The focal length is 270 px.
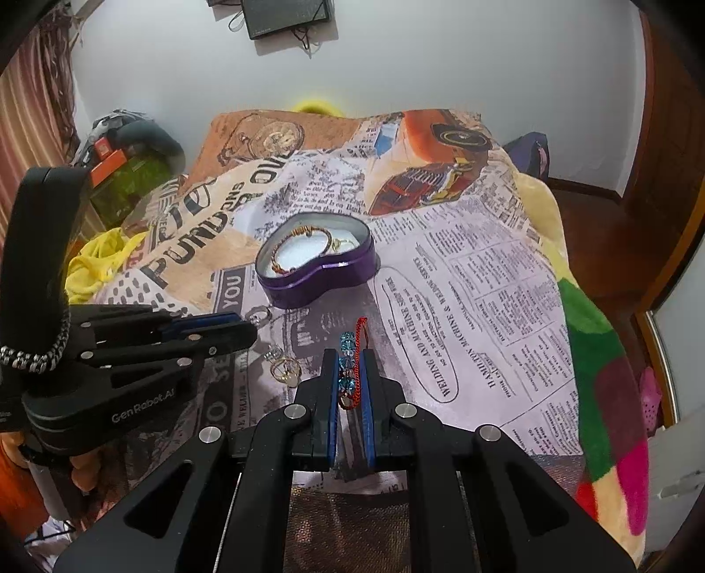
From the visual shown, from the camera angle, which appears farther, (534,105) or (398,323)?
(534,105)

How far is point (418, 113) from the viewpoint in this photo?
1.949ft

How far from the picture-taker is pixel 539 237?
9.45 inches

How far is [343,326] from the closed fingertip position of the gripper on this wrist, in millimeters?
60

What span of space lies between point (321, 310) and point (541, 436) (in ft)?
0.573

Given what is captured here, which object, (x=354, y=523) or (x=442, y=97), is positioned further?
(x=442, y=97)

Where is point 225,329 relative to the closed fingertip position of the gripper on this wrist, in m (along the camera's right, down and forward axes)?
(-0.072, -0.014, 0.021)

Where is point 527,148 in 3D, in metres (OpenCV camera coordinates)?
(0.868, -0.679, 0.939)

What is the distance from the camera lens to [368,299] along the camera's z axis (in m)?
0.205

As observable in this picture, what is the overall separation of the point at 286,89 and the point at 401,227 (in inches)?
51.28

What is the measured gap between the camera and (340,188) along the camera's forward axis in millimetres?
316

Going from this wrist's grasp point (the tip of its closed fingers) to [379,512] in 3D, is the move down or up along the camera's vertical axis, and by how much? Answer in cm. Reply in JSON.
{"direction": "down", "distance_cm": 7.1}

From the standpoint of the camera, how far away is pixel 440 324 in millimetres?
179

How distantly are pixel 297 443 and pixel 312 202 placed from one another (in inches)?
11.24

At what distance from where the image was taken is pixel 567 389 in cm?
12.2

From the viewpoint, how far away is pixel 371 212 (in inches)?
11.84

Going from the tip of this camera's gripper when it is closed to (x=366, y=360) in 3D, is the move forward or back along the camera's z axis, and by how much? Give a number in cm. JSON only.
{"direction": "back", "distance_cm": 2.1}

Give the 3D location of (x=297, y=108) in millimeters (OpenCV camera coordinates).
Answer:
(-242, -939, 1155)

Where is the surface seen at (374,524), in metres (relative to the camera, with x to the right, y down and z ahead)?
(0.015, 0.113, 0.096)

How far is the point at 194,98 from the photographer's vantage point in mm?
1076

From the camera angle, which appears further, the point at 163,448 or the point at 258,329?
the point at 258,329

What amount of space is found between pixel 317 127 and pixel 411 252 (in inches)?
22.06

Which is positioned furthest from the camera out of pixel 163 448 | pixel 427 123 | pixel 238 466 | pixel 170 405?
pixel 427 123

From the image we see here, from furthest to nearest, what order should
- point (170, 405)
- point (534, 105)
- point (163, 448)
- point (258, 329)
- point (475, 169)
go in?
1. point (534, 105)
2. point (475, 169)
3. point (258, 329)
4. point (163, 448)
5. point (170, 405)

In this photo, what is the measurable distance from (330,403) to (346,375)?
0.030 meters

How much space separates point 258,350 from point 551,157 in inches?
69.39

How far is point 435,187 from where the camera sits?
1.059ft
